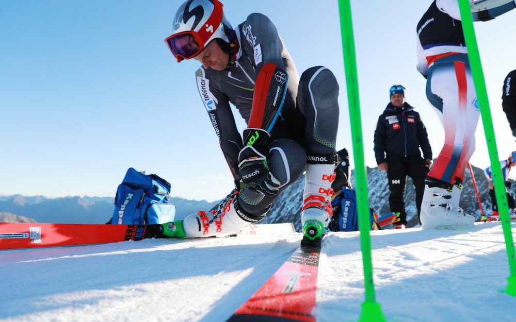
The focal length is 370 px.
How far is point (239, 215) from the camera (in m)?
1.793
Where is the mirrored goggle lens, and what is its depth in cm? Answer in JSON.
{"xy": [184, 46], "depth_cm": 165.0}
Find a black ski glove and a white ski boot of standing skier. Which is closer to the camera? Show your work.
Black ski glove: pixel (257, 163), depth ≈ 140.2 cm
White ski boot of standing skier: pixel (443, 208), depth ≈ 186.8 cm
Comparison: 140.2 < 186.8
Closer to the camera: black ski glove
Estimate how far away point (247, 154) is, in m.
1.407
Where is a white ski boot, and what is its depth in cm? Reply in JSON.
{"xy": [317, 200], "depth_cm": 155.0}
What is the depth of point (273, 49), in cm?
157.1
